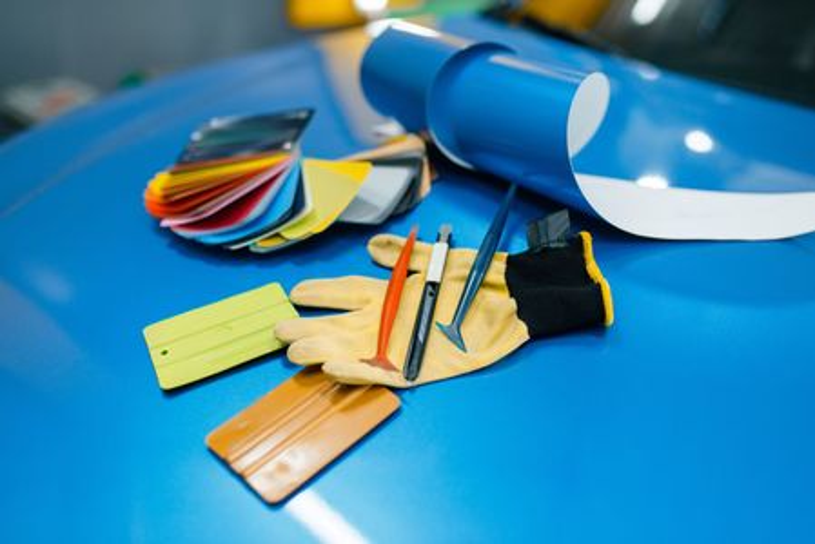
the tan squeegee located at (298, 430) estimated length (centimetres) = 10
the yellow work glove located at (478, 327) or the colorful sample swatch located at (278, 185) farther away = colorful sample swatch
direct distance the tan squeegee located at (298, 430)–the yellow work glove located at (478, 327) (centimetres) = 13
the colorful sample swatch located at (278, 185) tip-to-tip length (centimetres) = 21
